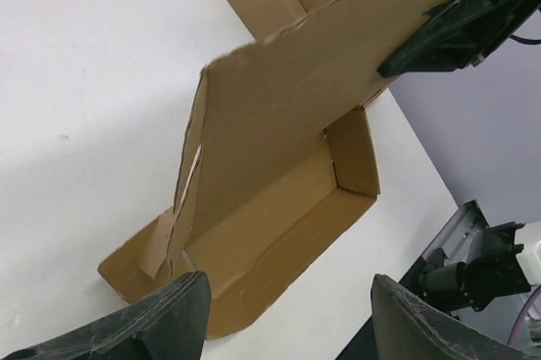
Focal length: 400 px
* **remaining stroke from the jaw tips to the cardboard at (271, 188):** 178 mm.
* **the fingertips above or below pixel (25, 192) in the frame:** Below.
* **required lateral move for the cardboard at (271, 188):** Left.
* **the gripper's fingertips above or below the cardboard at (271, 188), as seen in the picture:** Below.
